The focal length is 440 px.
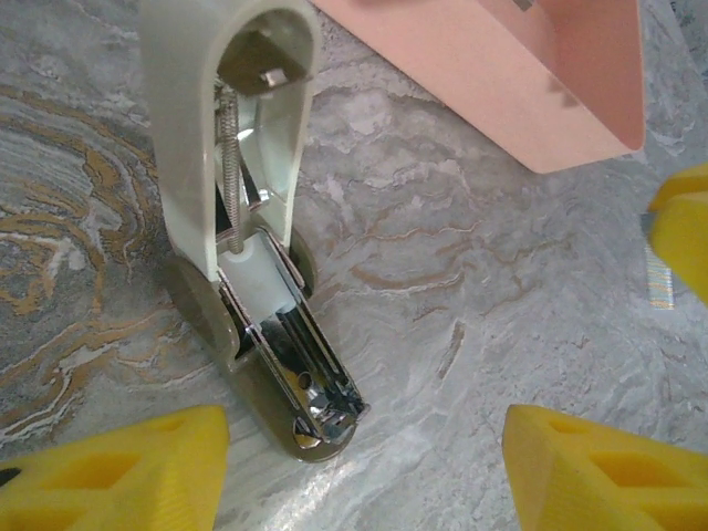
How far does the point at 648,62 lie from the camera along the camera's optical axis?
1.148ft

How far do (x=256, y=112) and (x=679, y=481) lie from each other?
3.55 inches

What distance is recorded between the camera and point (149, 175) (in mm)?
111

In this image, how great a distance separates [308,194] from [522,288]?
0.109 metres

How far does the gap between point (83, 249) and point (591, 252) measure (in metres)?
0.231

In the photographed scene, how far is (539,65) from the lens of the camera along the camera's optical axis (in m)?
0.148

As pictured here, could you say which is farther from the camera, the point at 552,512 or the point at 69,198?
the point at 69,198

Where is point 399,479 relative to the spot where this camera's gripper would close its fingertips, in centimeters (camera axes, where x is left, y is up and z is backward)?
(-1.1, -3.2, -4.3)

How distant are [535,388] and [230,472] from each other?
130mm

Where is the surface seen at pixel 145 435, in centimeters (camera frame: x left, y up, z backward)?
(3.7, -2.9, -7.5)

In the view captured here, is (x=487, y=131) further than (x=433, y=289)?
Yes

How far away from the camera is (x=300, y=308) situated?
0.105m

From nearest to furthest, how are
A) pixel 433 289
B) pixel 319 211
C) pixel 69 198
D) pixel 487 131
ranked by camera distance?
pixel 69 198, pixel 319 211, pixel 433 289, pixel 487 131

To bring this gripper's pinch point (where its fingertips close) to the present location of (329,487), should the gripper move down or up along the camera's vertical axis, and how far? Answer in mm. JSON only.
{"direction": "down", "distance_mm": 27}

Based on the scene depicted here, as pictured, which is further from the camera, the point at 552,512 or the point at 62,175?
the point at 62,175

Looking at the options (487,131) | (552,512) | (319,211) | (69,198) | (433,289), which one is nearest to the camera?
(552,512)

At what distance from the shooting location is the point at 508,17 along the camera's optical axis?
0.230 m

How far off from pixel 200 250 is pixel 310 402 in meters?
0.048

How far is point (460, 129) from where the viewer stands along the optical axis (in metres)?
0.189

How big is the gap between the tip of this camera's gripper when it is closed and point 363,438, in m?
0.042

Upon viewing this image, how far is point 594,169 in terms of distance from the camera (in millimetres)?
255

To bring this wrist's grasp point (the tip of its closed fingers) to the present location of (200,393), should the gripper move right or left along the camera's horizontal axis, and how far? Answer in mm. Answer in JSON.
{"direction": "left", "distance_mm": 41}

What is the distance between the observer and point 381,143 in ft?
0.525

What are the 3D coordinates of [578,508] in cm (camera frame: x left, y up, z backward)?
(-3.2, -3.5, -6.2)

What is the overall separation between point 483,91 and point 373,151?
0.052 meters

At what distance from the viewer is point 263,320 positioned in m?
0.101

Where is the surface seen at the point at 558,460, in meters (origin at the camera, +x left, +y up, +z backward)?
(-0.031, -0.031, -0.068)
